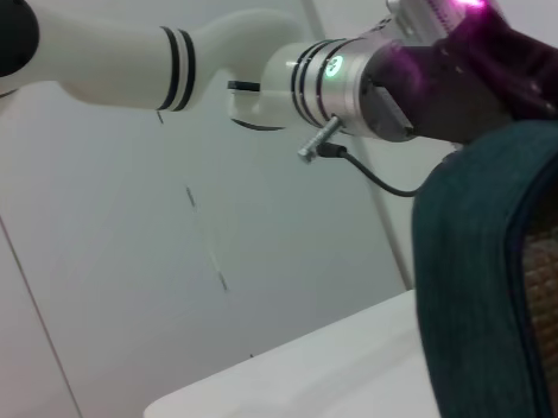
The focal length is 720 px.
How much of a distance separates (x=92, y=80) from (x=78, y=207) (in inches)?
40.18

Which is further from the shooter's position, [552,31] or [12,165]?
[12,165]

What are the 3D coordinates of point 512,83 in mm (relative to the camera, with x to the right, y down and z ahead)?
(107, -58, 330)

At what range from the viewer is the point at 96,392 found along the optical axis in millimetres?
1471

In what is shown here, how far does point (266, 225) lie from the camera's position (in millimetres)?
1484

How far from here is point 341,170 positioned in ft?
4.884

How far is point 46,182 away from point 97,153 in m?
0.114

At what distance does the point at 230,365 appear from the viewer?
4.917ft

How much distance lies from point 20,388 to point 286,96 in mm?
1199

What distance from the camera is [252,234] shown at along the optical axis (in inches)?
58.36

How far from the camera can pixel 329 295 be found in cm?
151.1

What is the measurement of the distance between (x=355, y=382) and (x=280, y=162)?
89.4cm

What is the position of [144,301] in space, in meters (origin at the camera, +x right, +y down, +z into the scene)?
(-0.274, 0.187, 1.469)

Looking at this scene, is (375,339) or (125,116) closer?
(375,339)

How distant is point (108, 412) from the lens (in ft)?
4.844

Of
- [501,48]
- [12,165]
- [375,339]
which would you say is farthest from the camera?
[12,165]

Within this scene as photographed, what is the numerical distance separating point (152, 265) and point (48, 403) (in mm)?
342

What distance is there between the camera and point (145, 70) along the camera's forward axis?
47.3 centimetres

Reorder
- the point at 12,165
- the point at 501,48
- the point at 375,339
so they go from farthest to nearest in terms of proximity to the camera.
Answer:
the point at 12,165, the point at 375,339, the point at 501,48

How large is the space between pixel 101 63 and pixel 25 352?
3.717 ft

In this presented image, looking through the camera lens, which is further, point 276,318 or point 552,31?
point 276,318

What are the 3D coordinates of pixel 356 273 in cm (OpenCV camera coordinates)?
(16.4, 13.6, 151.2)

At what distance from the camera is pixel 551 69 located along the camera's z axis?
1.062ft
